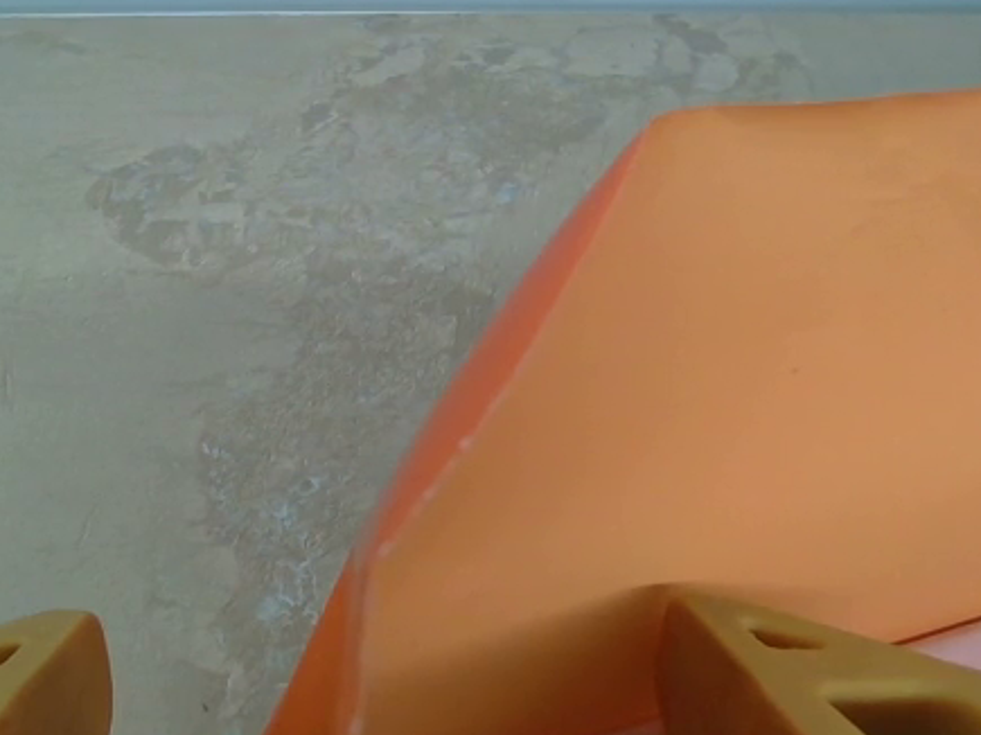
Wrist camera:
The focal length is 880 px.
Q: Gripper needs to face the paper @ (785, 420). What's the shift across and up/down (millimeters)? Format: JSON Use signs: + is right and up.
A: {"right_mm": 42, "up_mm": 23}
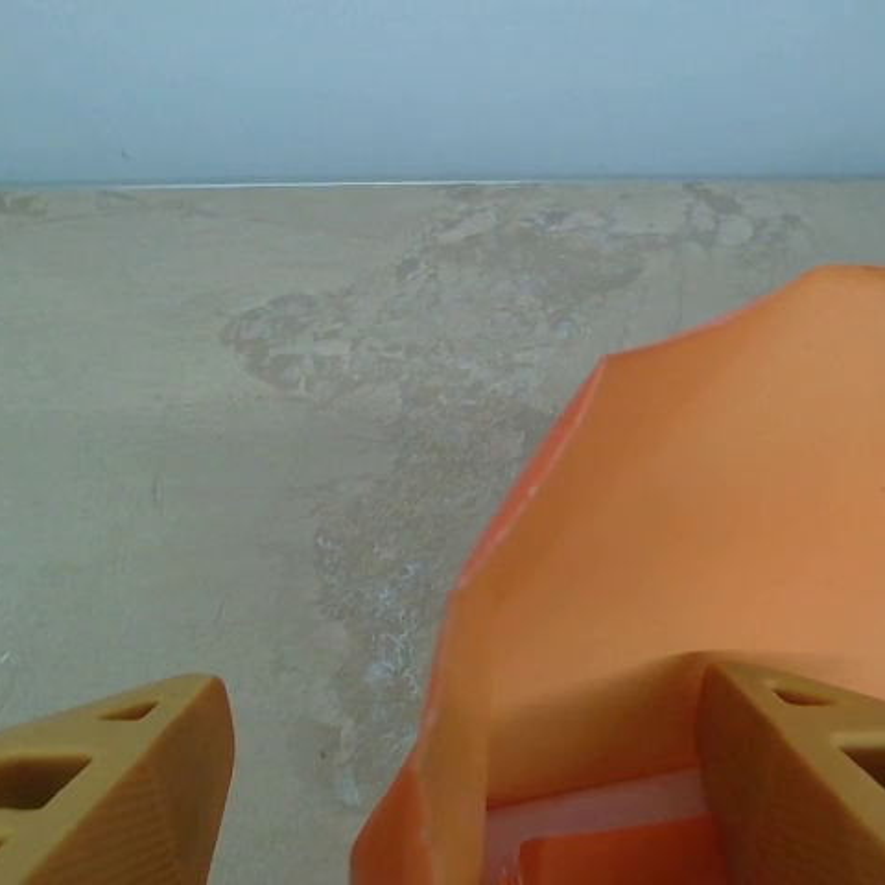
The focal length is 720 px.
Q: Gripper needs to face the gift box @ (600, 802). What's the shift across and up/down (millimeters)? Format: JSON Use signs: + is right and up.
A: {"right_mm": 17, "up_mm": -7}
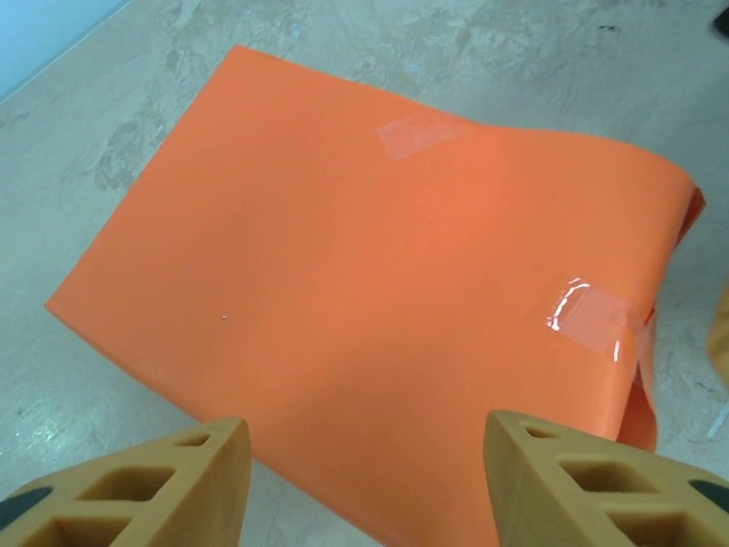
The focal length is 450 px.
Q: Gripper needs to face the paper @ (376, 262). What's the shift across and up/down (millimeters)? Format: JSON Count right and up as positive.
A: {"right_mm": 5, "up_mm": 3}
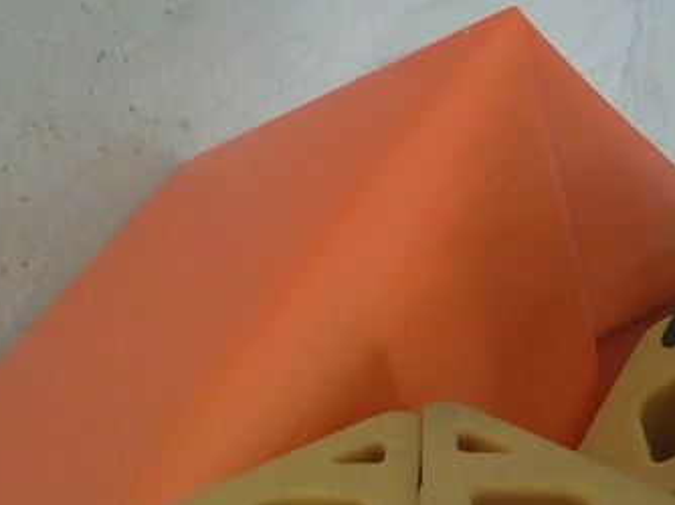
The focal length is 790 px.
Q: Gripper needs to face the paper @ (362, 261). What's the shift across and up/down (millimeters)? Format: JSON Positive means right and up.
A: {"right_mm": -7, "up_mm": 16}
